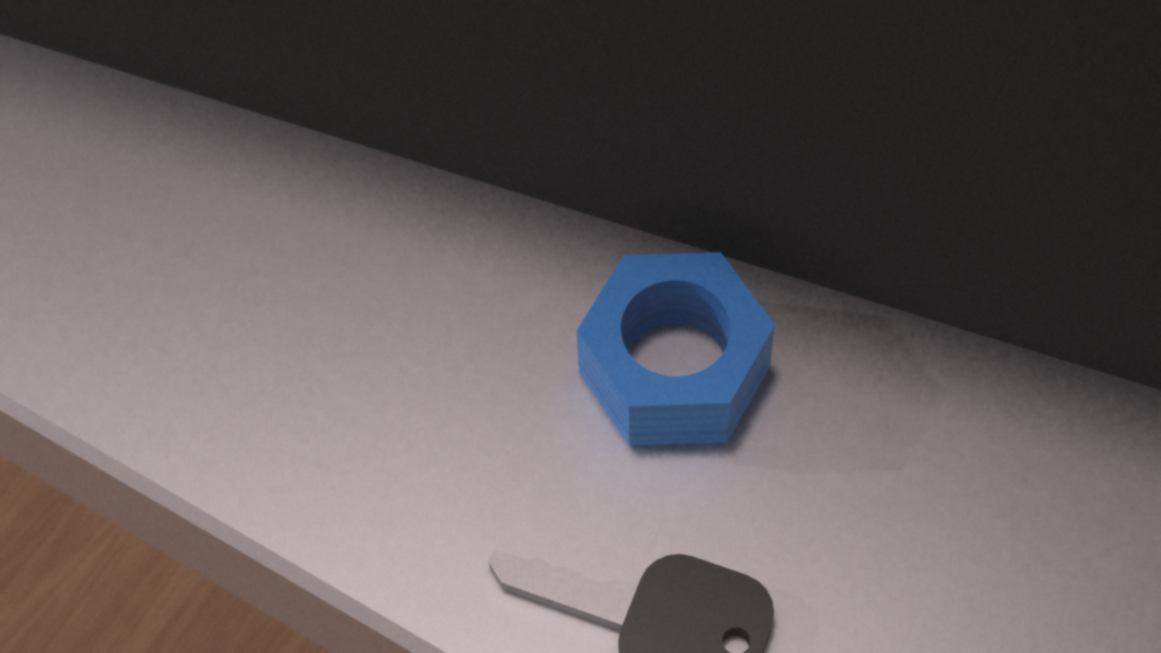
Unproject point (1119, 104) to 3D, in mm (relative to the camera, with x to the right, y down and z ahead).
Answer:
(68, -28, 265)

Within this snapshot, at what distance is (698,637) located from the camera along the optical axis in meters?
0.298

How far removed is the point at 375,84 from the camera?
327mm

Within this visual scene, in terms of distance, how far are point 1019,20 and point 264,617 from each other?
42.64 inches

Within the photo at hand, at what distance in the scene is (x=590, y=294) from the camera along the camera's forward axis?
0.330 metres

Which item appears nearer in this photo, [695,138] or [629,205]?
[695,138]

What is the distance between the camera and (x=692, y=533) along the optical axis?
31.0 centimetres

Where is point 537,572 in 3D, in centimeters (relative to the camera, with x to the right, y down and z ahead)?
(-0.6, 3.6, 30.4)

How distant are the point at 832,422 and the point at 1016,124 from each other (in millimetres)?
62

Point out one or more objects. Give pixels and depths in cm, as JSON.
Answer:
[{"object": "key", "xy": [655, 607], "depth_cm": 30.1}]

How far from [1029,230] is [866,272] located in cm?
3.3

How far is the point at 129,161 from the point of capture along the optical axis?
0.345 meters

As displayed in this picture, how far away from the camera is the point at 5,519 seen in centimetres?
132.7

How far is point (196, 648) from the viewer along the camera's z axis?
50.44 inches

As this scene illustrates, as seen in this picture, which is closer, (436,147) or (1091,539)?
(1091,539)

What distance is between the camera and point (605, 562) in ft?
1.011

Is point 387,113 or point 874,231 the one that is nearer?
point 874,231

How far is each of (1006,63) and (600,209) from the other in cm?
8.6
